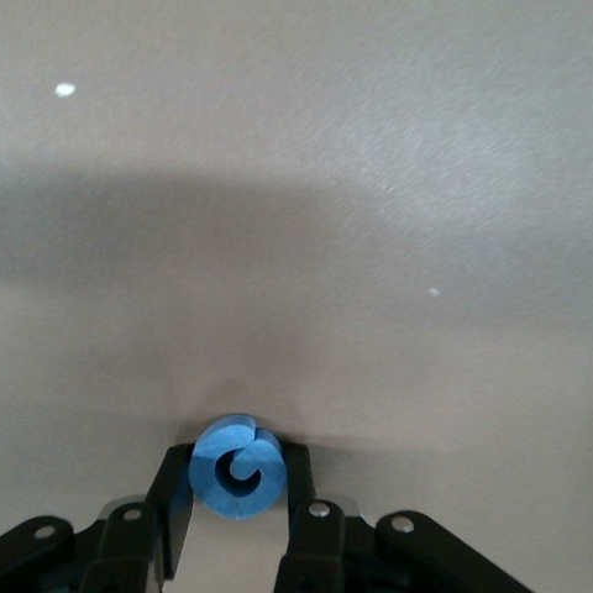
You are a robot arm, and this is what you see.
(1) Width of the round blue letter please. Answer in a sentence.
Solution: The width of the round blue letter is 3.1 centimetres.
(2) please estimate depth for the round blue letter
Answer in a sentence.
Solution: The round blue letter has a depth from the camera of 14.9 centimetres.
